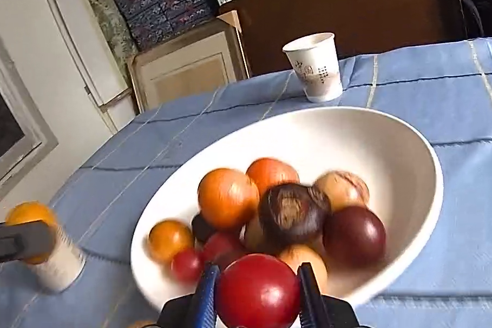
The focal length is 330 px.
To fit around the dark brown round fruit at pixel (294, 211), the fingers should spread 4.4 centimetres.
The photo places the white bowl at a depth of 29.3 centimetres.
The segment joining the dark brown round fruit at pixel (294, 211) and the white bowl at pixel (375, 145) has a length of 13.9 centimetres.
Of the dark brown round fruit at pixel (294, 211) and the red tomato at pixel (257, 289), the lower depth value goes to the red tomato.
